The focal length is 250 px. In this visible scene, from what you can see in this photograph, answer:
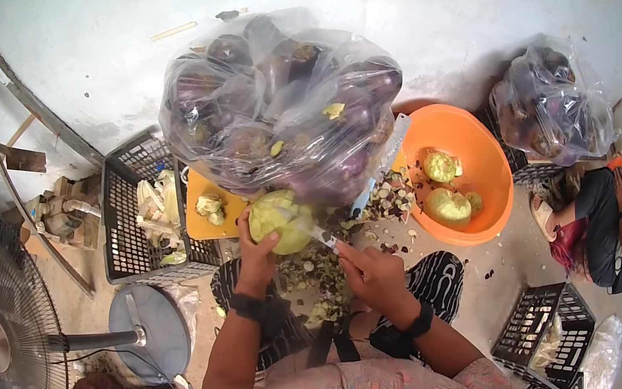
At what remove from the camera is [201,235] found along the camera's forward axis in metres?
0.593

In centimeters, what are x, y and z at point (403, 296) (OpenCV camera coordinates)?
(12.4, 13.8, 30.5)

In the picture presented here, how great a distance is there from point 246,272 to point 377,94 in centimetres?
37.0

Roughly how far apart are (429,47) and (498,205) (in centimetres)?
60.4

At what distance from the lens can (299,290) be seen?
81.0cm

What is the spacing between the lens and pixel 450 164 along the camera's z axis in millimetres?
829

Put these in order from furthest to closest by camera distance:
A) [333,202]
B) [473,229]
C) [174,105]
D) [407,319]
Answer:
[473,229], [333,202], [174,105], [407,319]

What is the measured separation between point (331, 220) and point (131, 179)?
0.808 m

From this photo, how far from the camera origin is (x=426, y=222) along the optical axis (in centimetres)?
68.3

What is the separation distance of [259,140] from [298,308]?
0.615 m

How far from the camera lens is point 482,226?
2.343 ft

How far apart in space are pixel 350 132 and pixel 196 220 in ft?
1.444

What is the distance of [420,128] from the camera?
917 millimetres

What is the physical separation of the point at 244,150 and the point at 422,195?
74.7cm

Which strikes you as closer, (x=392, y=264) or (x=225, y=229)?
(x=392, y=264)

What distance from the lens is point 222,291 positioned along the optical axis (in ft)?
1.384

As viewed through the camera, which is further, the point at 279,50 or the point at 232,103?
the point at 279,50

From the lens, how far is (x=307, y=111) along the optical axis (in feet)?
1.285

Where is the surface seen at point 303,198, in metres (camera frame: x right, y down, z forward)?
(-0.015, 0.007, 0.477)

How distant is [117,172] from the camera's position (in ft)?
2.465

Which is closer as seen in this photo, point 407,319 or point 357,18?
point 407,319

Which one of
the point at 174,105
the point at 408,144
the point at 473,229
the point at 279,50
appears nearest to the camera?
the point at 174,105

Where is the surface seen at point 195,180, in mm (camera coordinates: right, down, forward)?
(-302, -35, 614)
